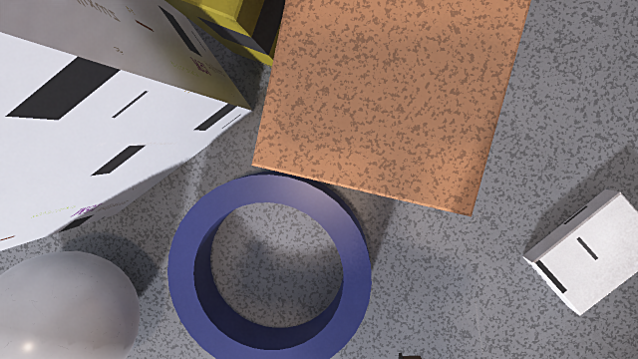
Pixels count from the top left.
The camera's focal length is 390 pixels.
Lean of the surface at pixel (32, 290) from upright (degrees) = 40
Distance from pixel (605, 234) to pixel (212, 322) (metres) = 0.20
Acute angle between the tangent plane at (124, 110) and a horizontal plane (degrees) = 90
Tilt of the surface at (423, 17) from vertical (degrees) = 90
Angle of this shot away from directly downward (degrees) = 7
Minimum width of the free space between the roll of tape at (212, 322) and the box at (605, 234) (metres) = 0.08
